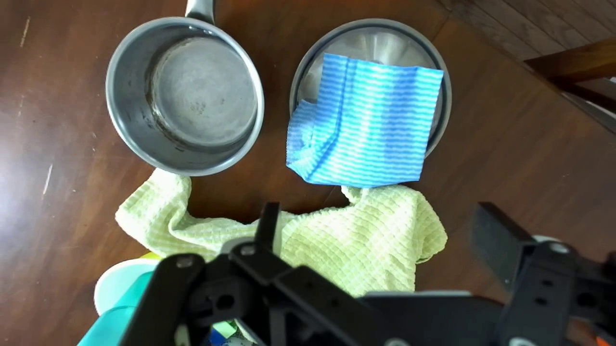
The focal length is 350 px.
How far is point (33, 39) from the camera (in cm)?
40.4
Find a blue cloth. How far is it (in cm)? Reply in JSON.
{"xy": [378, 124], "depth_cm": 37.5}
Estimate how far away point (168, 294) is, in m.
0.094
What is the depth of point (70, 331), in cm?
53.7
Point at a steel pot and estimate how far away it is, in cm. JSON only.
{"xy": [202, 91], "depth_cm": 41.8}
